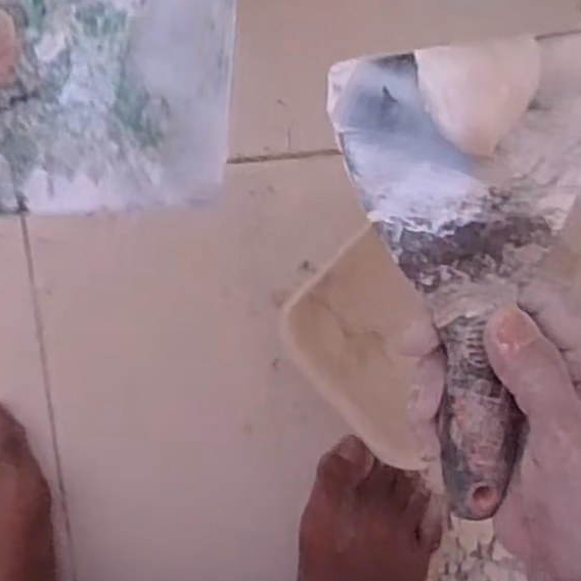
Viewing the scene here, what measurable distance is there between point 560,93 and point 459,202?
50 millimetres

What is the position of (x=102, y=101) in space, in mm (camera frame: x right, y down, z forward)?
(-58, -59, 244)

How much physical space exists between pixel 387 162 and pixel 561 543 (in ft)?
0.536

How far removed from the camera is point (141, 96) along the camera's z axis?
24.7cm

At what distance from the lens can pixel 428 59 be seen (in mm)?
255

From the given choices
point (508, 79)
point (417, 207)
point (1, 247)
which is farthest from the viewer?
point (1, 247)

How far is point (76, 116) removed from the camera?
0.243 m

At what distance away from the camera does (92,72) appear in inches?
9.39

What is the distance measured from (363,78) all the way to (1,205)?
0.125 metres

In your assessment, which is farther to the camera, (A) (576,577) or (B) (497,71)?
(A) (576,577)

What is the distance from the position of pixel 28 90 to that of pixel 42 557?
0.385 metres

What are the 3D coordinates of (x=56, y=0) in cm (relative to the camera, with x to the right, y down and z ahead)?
(-6.6, -8.2, 22.5)

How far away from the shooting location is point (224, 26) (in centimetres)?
24.5

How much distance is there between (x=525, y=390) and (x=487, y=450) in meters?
0.046

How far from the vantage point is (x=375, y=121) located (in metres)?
0.264

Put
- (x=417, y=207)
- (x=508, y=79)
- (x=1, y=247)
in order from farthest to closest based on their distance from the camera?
1. (x=1, y=247)
2. (x=417, y=207)
3. (x=508, y=79)

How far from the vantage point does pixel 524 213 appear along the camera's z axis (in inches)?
11.10

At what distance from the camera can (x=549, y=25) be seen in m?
0.536

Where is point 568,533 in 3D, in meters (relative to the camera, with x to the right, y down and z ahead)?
(0.107, 0.094, 0.286)

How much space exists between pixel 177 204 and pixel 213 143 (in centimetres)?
2.5

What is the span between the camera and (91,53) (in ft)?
0.773

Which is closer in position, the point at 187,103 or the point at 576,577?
the point at 187,103

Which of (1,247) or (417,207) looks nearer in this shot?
(417,207)
